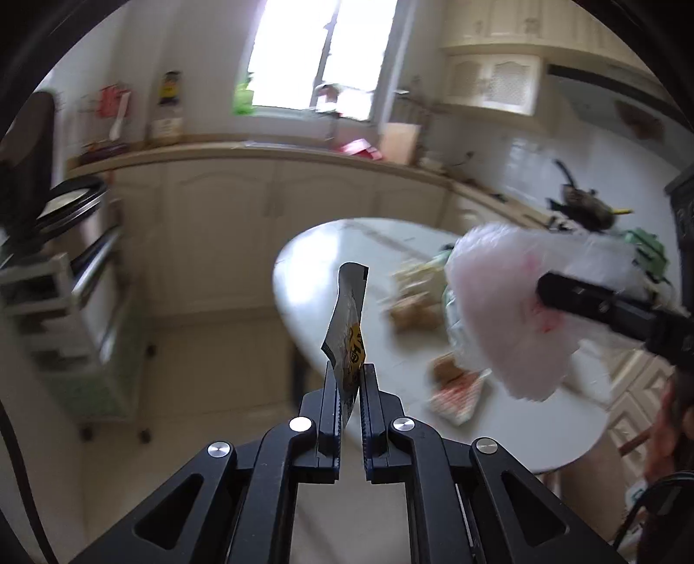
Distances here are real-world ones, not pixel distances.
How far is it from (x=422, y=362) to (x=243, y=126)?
1537 millimetres

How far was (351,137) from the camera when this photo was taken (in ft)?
4.77

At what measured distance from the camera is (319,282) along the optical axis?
0.36 metres

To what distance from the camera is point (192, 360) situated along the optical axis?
3.391ft

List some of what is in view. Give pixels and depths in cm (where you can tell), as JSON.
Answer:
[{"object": "bag", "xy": [521, 313]}, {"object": "round white table", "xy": [330, 243], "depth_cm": 47.6}]

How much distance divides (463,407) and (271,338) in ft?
3.69

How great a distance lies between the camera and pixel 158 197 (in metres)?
0.78

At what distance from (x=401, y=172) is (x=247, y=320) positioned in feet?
3.36

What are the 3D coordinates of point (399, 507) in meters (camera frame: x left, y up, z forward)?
(-0.163, -0.670, 0.719)

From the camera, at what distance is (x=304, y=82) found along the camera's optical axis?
49.43 inches

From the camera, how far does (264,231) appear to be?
1.06 metres

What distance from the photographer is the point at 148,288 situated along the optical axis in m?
0.95

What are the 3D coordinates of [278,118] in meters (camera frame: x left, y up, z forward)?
(0.404, 1.045, 1.260)

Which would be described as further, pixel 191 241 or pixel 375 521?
pixel 191 241

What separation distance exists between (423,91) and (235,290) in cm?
178.5

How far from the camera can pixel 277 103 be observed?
1277 millimetres

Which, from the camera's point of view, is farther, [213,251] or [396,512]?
[213,251]

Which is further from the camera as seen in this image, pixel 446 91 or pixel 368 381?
pixel 446 91
